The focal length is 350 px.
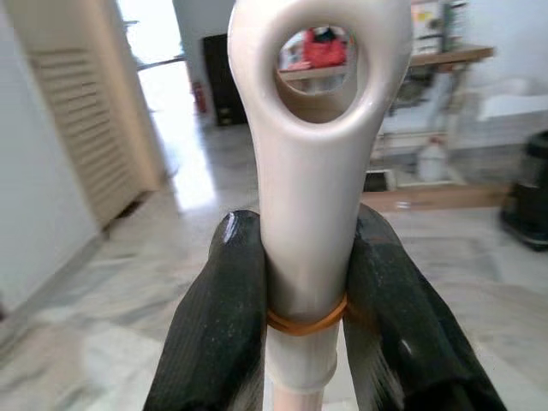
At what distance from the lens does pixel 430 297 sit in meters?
0.065

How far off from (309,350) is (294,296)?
0.023 metres

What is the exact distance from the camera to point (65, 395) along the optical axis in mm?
981

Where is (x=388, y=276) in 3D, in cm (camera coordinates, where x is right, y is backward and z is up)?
(2.2, -6.8, -1.4)

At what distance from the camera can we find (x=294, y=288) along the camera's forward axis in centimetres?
7.7

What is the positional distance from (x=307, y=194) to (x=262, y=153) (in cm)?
1.1

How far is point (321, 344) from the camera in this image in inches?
3.58

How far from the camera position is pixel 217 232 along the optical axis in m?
0.084

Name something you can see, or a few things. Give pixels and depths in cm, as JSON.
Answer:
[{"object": "broom handle", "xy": [308, 171], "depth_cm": 6.3}]

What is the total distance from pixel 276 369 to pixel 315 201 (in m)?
0.060

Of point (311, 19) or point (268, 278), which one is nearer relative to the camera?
point (311, 19)

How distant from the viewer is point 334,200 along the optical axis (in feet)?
0.217

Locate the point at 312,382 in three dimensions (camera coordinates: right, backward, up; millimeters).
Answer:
(11, -104, -53)

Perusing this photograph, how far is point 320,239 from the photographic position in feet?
0.228

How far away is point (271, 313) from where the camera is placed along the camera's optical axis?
83mm
